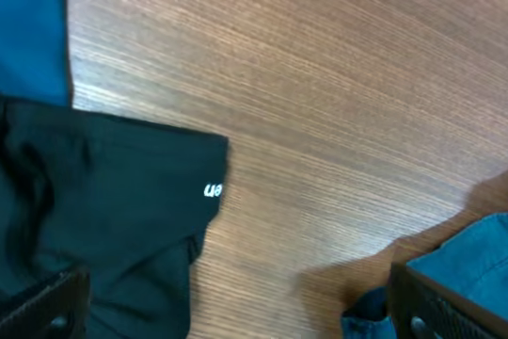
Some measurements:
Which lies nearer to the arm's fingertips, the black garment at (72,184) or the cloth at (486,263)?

the black garment

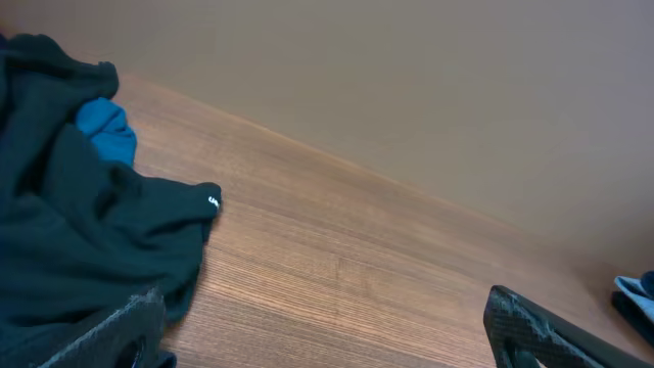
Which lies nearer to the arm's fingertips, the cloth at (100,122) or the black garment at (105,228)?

the black garment

